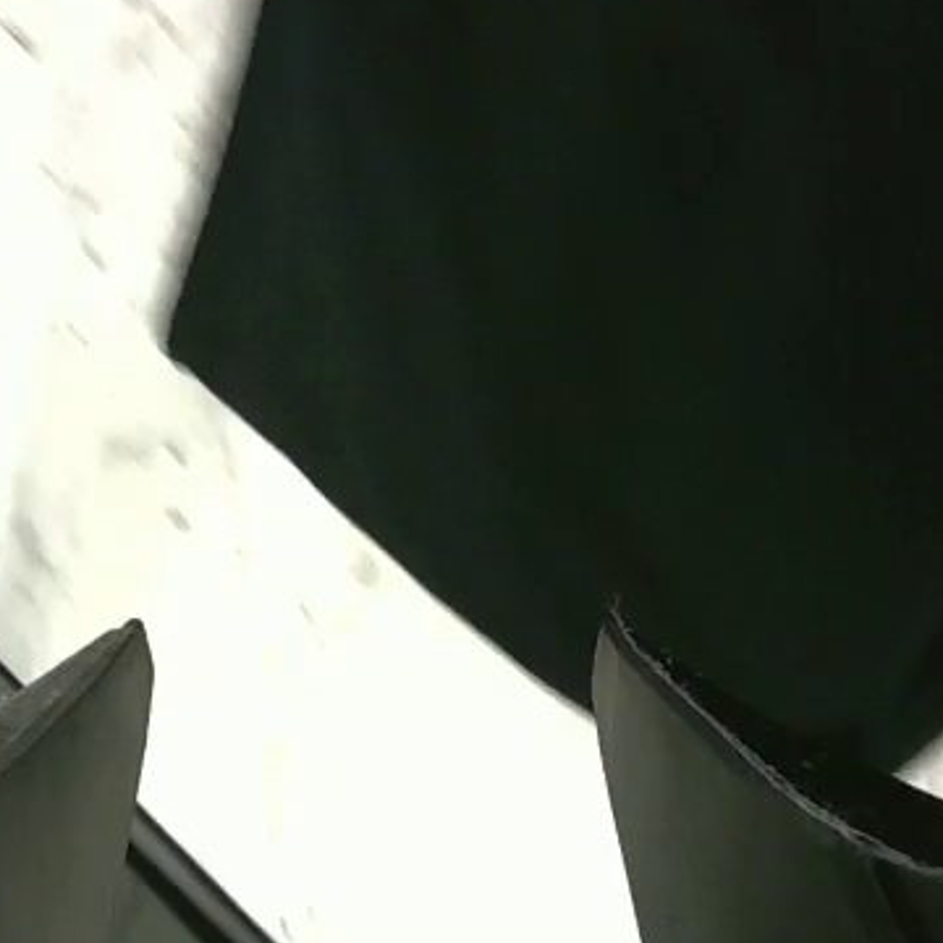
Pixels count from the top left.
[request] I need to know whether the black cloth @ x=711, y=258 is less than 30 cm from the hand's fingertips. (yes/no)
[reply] Yes.
